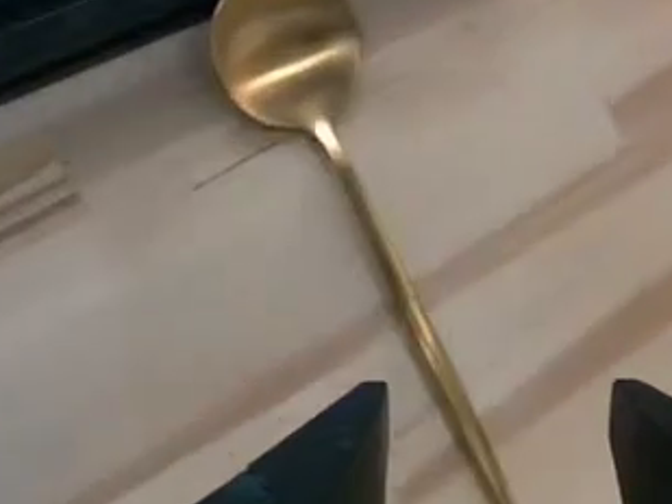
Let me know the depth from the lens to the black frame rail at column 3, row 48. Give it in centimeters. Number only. 17.0
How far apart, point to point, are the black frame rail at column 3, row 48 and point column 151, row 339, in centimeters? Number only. 7.3
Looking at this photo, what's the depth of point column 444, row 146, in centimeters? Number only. 20.0
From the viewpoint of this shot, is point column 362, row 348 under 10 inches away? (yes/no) yes
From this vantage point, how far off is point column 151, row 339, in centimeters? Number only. 18.0
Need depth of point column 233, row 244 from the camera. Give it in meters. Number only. 0.186
